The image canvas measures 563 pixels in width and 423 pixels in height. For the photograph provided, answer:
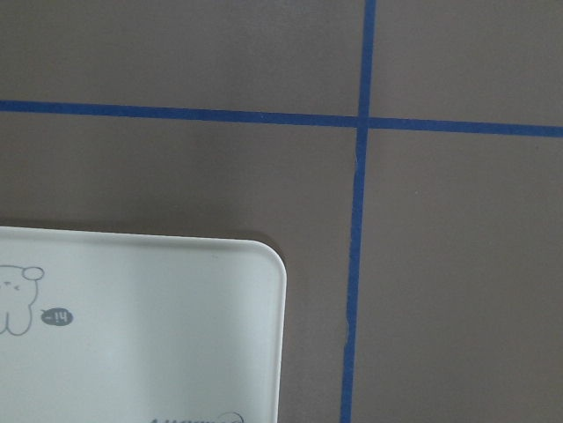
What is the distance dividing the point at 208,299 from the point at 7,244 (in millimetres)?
187

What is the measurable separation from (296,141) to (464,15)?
194 millimetres

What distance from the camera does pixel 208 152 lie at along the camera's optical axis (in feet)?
1.213

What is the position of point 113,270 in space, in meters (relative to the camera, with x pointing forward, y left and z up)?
(0.366, 0.151, -0.054)

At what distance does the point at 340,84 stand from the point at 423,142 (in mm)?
93

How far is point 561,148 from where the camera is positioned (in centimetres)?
37.7

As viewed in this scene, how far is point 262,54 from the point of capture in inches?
14.54

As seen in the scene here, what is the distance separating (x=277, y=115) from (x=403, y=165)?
12.4 centimetres

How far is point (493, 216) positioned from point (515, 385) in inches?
6.32

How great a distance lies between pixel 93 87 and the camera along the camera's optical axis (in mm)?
366

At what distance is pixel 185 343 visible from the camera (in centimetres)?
36.9

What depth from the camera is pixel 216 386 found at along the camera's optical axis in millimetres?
370

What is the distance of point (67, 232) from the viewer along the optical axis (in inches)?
14.34

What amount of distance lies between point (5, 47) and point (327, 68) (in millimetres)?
292

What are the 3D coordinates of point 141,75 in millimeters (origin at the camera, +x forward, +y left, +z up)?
(367, 127, 122)

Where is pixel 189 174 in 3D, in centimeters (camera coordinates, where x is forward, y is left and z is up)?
(36.9, 8.4, 3.2)

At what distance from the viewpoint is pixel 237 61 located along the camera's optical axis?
369 millimetres

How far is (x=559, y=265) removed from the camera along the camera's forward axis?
37.9 cm
